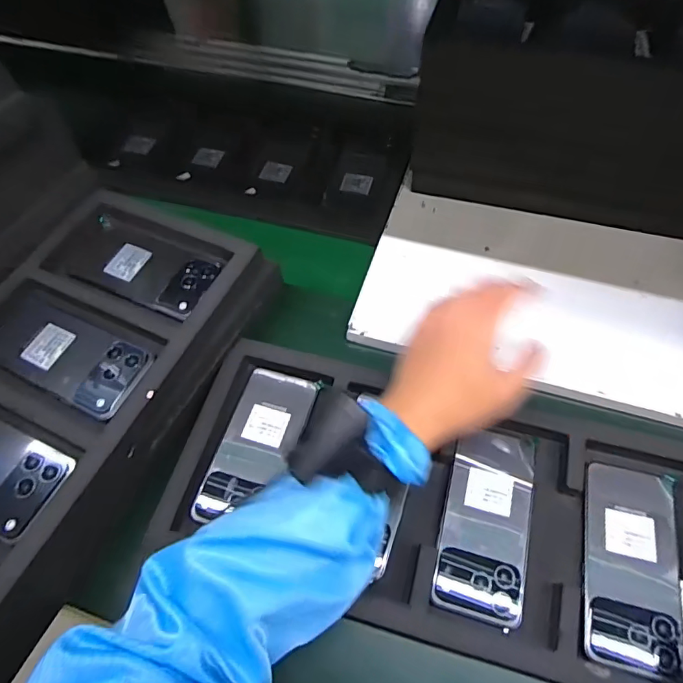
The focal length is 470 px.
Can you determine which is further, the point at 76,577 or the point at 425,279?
the point at 425,279

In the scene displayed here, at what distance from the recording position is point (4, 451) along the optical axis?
427mm

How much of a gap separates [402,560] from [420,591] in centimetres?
2.8

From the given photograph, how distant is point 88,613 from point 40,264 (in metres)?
0.358

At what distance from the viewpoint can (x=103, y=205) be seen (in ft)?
1.823

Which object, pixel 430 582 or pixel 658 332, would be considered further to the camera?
pixel 658 332

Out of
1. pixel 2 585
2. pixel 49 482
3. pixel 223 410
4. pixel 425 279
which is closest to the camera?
pixel 2 585

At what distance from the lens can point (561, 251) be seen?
0.580m

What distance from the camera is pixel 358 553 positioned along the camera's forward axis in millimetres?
355

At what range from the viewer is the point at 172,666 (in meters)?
0.294

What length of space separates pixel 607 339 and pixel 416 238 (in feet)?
0.821

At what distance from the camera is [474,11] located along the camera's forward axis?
0.538 meters

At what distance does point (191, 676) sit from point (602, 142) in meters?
0.656

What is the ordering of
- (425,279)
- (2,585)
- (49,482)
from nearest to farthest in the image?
(2,585), (49,482), (425,279)

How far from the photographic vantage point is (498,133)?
23.25 inches

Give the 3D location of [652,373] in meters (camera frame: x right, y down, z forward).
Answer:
(0.331, 0.034, 0.504)

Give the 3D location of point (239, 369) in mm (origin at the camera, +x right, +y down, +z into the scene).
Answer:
(-108, 29, 502)

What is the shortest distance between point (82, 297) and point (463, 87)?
50.1cm

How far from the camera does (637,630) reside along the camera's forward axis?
38.4cm

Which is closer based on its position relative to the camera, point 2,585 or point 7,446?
point 2,585

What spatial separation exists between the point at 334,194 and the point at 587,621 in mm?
549

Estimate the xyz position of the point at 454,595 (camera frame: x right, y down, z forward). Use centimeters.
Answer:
(9.5, 21.4, 40.0)

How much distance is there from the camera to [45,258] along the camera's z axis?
525 mm
